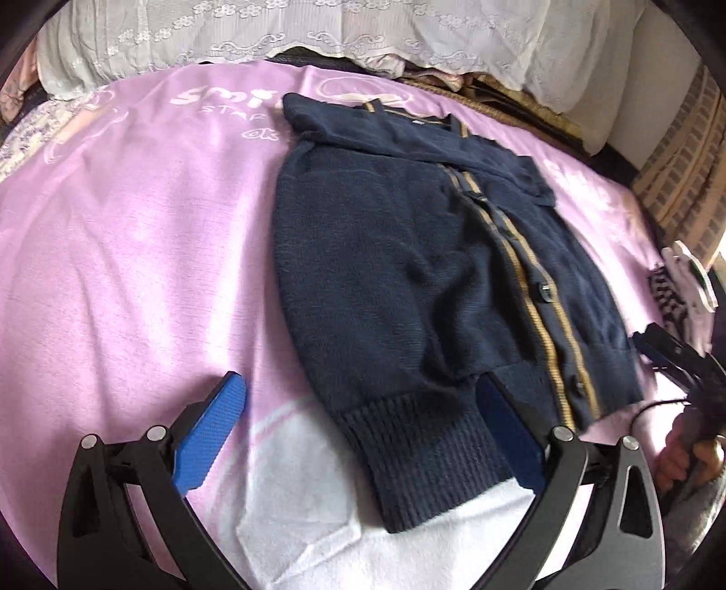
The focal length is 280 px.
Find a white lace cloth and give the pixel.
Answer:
(317, 32)

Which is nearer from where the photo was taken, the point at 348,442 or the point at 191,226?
the point at 348,442

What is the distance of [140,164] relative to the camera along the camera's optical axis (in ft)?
0.510

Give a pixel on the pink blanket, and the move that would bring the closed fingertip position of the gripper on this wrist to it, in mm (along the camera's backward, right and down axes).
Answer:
(135, 253), offset (11, -128, -60)

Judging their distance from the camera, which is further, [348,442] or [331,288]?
[331,288]

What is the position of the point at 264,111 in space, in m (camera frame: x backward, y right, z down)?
(-0.270, -0.116, -0.226)

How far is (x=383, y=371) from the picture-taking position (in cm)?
12.0

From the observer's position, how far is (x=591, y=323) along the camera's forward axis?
167 mm

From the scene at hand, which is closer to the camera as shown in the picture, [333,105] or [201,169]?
[201,169]

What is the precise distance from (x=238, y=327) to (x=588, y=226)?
0.468m

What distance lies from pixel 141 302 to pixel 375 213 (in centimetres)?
15.4

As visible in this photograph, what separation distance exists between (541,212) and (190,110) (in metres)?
0.431

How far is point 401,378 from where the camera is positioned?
0.390ft

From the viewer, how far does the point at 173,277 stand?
12.3 centimetres

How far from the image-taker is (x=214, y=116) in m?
0.229

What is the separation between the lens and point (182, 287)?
0.401 feet

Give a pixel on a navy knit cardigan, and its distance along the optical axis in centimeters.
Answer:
(399, 272), 15.6 centimeters

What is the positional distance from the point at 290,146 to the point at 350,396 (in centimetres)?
22.3

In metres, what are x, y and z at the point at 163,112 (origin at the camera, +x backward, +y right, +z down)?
(-0.218, -0.240, -0.225)

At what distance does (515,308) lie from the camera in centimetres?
14.9
